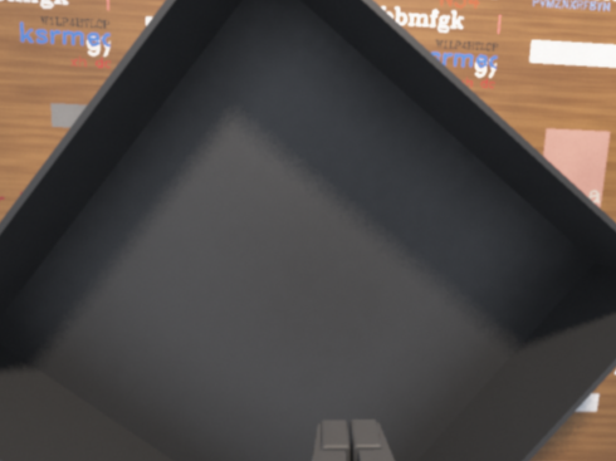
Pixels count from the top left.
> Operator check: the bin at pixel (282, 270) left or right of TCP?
Left
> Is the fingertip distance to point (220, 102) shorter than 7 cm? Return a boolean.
False
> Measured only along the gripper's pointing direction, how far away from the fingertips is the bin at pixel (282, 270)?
7.0 cm
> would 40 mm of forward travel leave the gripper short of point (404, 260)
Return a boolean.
True
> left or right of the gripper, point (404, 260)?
Right
